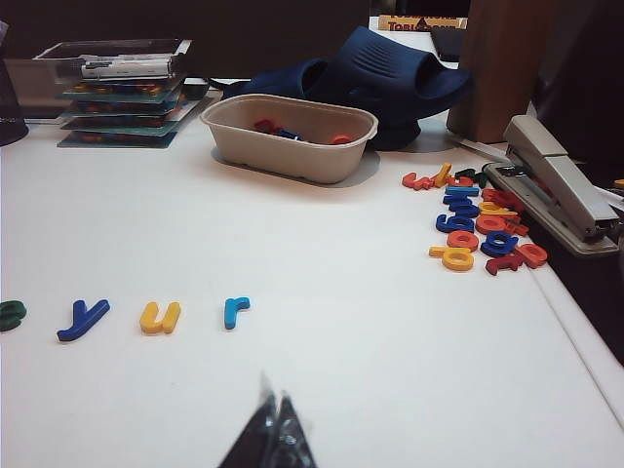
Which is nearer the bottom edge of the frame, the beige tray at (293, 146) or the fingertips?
The fingertips
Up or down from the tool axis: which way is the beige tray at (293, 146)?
Down
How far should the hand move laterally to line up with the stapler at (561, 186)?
Right 20.7cm
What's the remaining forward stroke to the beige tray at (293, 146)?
About 34.6cm
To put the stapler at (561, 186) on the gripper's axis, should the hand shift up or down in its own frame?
Down
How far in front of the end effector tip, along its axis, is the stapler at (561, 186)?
About 28.1cm
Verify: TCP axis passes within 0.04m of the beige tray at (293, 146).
No
